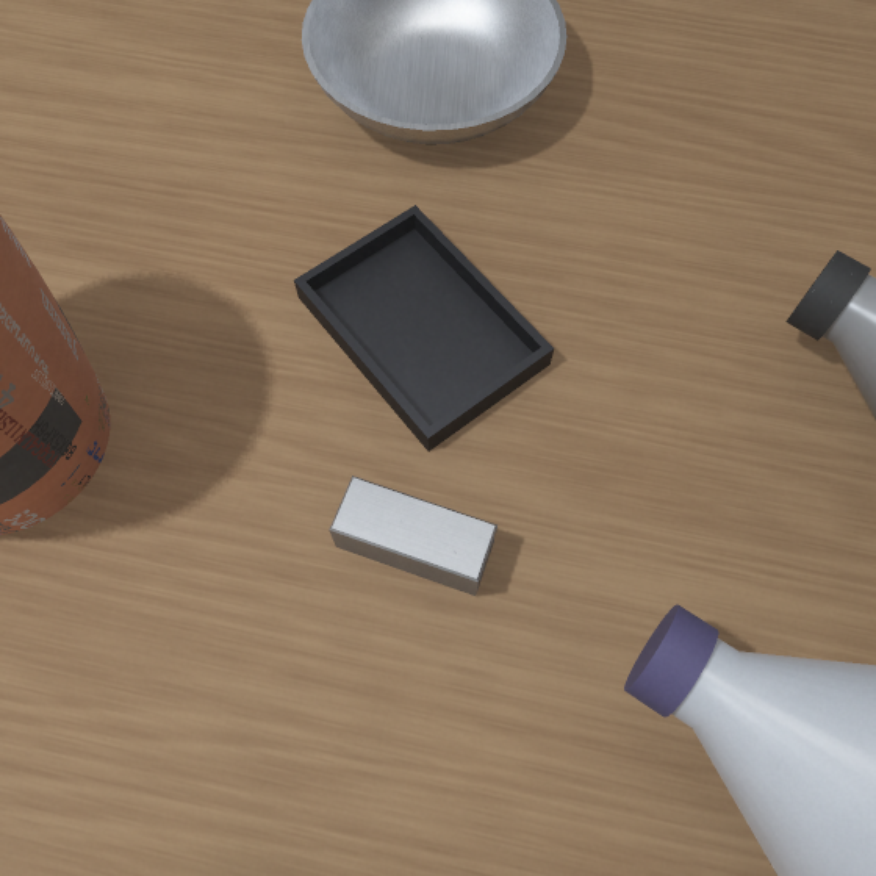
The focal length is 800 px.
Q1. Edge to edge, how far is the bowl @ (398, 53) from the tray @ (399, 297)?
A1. 1 inch

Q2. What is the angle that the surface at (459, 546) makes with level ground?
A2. 0 deg

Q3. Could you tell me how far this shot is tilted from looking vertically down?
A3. 24 deg

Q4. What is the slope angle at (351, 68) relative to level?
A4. 36 deg

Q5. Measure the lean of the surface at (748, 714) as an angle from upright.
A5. 57 deg

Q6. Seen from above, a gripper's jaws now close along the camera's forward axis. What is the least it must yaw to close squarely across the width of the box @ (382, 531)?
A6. 20 deg

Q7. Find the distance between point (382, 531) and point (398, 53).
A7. 9 inches

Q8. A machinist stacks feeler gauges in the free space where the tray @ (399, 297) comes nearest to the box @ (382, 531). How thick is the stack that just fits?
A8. 1 inch

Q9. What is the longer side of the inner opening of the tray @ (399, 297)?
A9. 3 inches

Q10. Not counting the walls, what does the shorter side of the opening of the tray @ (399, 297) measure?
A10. 2 inches

